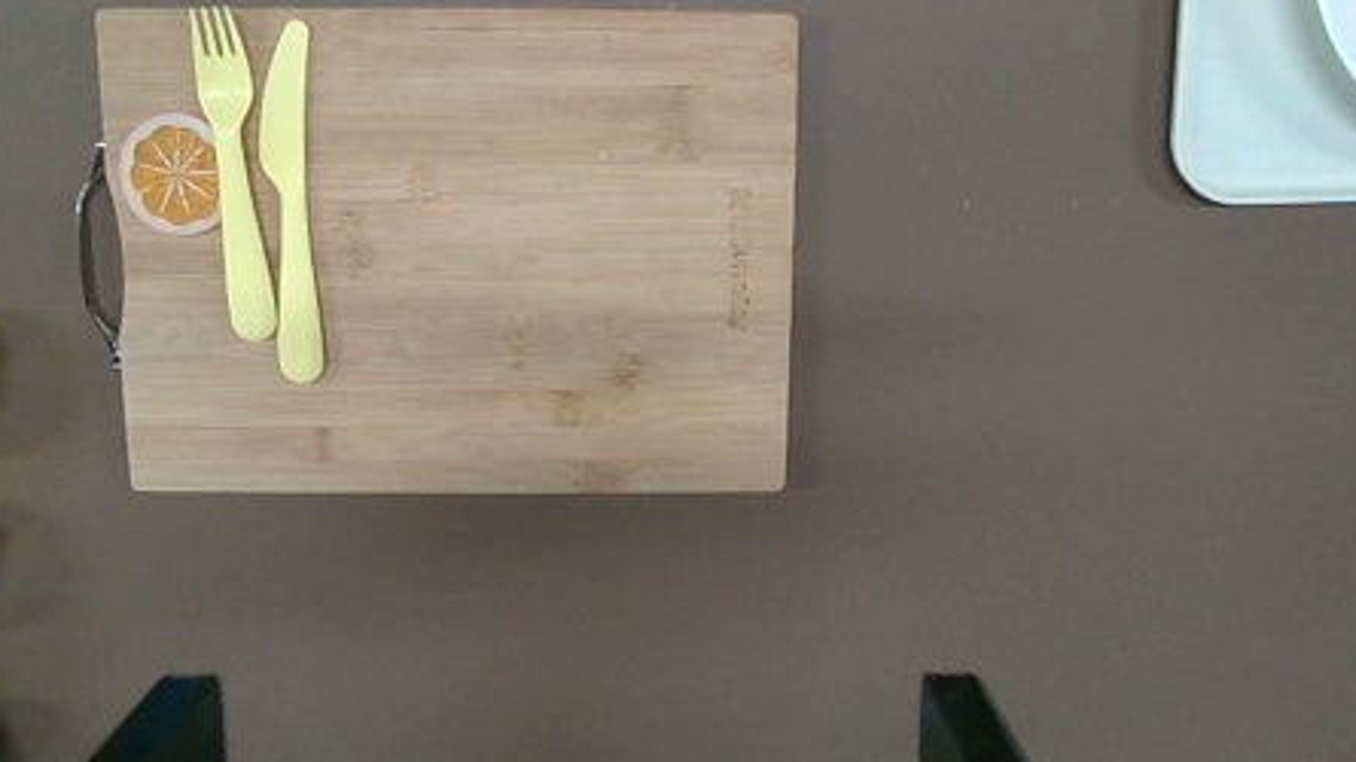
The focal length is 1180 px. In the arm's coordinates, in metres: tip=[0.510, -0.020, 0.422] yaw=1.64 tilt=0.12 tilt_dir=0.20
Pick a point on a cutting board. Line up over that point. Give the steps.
Cutting board: pixel (556, 193)
Spot straight below the gripper: (613, 204)
Offset right in the image ~ -0.028 m
Offset up in the image ~ 0.006 m
Image right, in the arm's axes = (cos(yaw), sin(yaw)) = (cos(1.64), sin(1.64)) = (-0.069, 0.998)
Image up, in the arm's axes = (-sin(yaw), cos(yaw)) = (-0.998, -0.069)
Move = offset right * image right + offset up * image up = -0.028 * (-0.069, 0.998) + 0.006 * (-0.998, -0.069) = (-0.004, -0.028) m
Goal = tip + move = (0.510, -0.020) + (-0.004, -0.028) = (0.506, -0.048) m
Length of the move = sqrt((-0.004)**2 + (-0.028)**2) = 0.028 m
Lined up already (within 0.02 m)? 0.028 >= 0.02, so no
